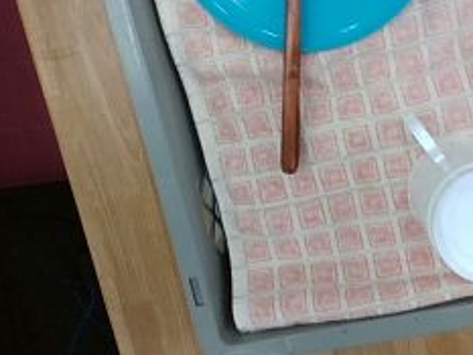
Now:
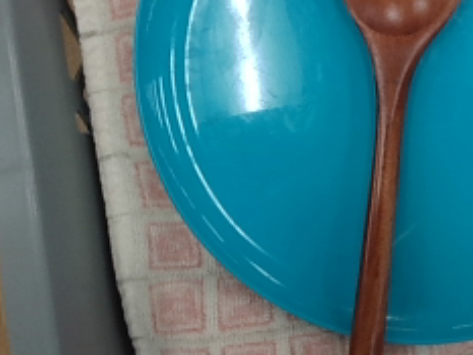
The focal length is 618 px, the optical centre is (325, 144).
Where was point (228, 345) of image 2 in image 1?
[226, 62]
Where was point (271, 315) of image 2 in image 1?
[245, 45]
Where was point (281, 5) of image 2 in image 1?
out of view
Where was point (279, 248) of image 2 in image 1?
[245, 9]
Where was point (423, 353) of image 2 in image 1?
[322, 57]
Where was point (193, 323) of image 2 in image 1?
[207, 52]
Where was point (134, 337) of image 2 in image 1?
[178, 65]
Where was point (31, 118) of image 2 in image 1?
out of view
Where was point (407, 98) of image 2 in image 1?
out of view
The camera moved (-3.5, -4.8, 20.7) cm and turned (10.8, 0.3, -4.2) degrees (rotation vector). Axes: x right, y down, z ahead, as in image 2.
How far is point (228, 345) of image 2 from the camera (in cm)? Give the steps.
Match in image 1: (226, 62)
Lens distortion: small
Corrected for the turn = (226, 62) rotated by (-10.8, -0.3, 4.2) degrees = (225, 172)
Disparity in y = 172 - 345 = -173 px
Pixels from centre = 172 - 144 = 28 px
Depth = (focal length · move down - pixels from centre · move ahead) / disparity = (618 · (-4.8) - 28 · 20.7) / (-173) = (-2966.4 - 579.6) / (-173) = -3546 / (-173) = 20.5 cm
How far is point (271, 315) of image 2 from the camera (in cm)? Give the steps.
Match in image 1: (245, 45)
Lens distortion: small
Corrected for the turn = (245, 45) rotated by (-10.8, -0.3, 4.2) degrees = (246, 157)
Disparity in y = 157 - 315 = -158 px
Pixels from centre = 157 - 144 = 13 px
Depth = (focal length · move down - pixels from centre · move ahead) / disparity = (618 · (-4.8) - 13 · 20.7) / (-158) = (-2966.4 - 269.1) / (-158) = -3235.5 / (-158) = 20.5 cm
